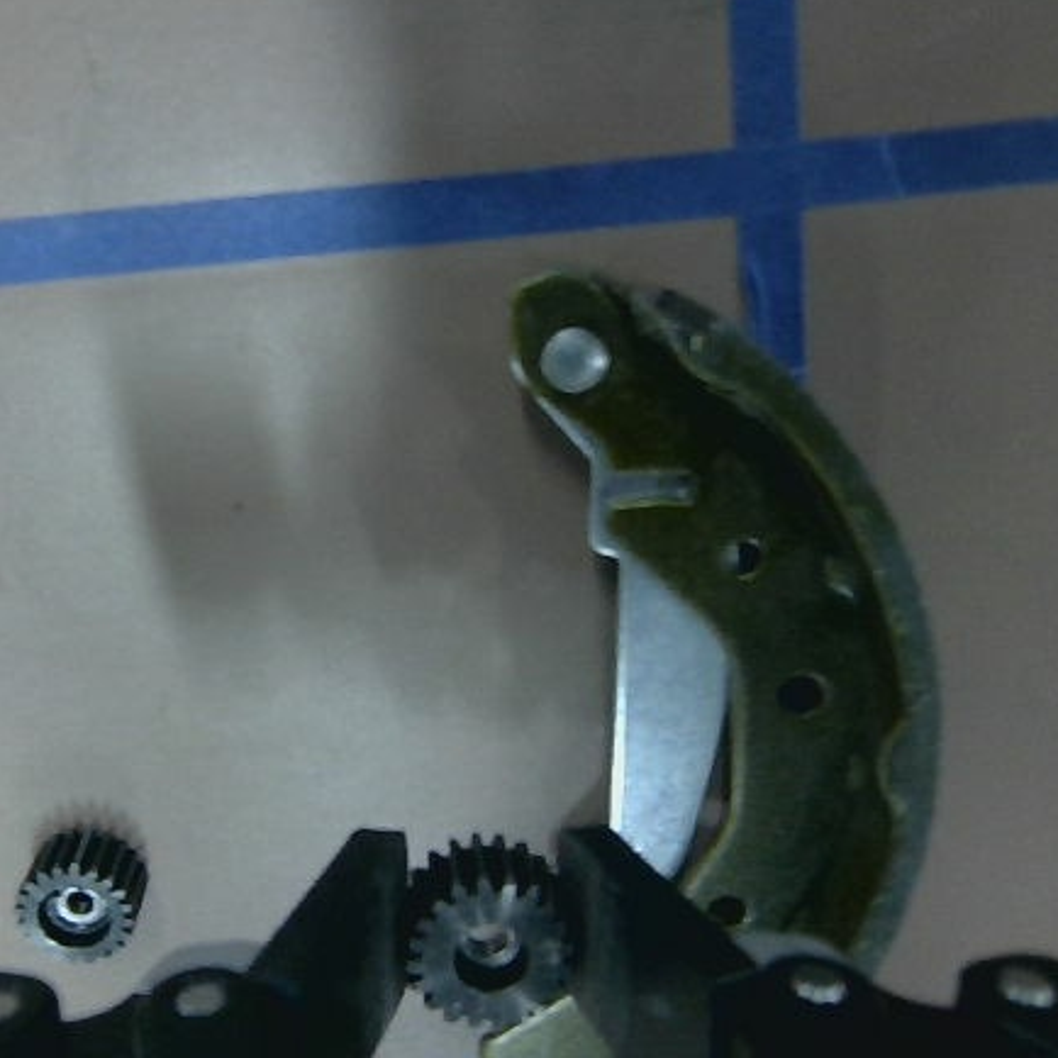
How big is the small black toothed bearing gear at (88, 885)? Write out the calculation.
Actual size ~ 2.3 cm
Opposite edges: (55, 952), (113, 836)
Size in the image = sqrt((113 - 55)**2 + (952 - 836)**2) = 130 px
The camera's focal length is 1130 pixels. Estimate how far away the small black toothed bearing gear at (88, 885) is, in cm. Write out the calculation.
Depth = focal length * actual size / size in the image = 1130 * 2.3 / 130 = 20.0 cm
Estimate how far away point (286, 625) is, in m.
0.196
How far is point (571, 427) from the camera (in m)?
0.171
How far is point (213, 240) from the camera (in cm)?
17.7
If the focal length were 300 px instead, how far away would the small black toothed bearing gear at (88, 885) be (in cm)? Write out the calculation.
Depth = focal length * actual size / size in the image = 300 * 2.3 / 130 = 5.3 cm
